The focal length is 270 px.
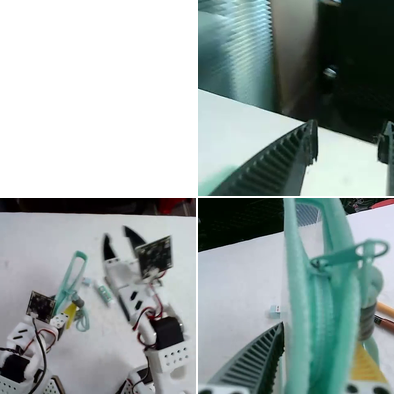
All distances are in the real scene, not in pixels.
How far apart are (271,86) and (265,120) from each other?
647 millimetres

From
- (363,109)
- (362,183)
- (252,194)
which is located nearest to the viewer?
(252,194)

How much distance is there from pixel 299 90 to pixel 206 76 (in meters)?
0.49

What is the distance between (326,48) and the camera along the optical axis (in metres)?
1.53

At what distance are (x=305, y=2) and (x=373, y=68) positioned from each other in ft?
2.08

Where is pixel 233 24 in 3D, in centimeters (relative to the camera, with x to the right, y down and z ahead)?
(-22.0, -26.0, 100.7)

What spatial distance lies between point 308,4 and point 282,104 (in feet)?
1.56

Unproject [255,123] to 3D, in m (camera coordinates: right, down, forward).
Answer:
(-0.080, 0.051, 0.569)

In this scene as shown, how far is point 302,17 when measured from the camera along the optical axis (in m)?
1.24

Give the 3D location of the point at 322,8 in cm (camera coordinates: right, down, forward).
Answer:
(13.7, -46.6, 140.4)

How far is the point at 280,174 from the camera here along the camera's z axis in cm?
9.5

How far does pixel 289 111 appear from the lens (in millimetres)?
1298

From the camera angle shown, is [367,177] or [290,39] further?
[290,39]

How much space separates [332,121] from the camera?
0.88m

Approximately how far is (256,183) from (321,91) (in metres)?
1.53

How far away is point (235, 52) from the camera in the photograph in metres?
1.05

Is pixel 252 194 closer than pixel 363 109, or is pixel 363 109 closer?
pixel 252 194

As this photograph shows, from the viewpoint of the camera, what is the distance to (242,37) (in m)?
1.06

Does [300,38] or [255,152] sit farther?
[300,38]

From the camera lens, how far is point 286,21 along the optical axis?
3.694ft

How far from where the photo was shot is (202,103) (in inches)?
24.41

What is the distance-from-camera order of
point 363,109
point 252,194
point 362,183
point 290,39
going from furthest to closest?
point 290,39 → point 363,109 → point 362,183 → point 252,194

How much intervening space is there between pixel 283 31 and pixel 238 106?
1.921ft
